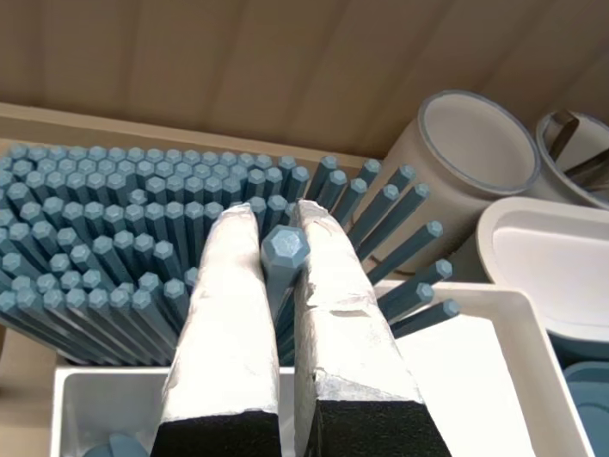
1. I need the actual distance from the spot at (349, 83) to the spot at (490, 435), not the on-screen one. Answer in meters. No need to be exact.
0.31 m
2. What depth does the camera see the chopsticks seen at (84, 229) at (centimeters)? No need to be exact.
19 cm
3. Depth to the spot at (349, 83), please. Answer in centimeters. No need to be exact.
50 cm
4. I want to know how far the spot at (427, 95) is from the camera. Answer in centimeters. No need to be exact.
52 cm
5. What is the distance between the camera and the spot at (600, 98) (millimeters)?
547 mm
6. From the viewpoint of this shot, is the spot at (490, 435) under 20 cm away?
no
